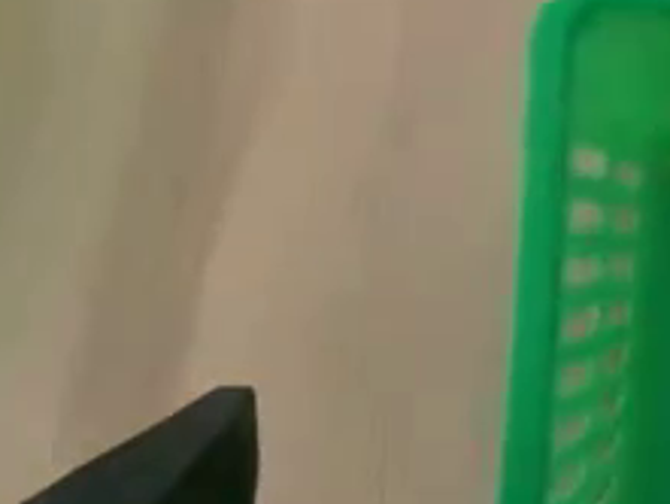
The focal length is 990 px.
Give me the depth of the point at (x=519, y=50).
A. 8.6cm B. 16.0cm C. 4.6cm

B

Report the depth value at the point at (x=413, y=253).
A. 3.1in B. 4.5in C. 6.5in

C

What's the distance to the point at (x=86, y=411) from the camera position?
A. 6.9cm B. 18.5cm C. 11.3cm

B

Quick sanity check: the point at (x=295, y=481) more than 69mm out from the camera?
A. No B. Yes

B

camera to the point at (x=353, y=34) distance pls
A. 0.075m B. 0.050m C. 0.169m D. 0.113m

C

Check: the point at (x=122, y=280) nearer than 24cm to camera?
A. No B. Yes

B

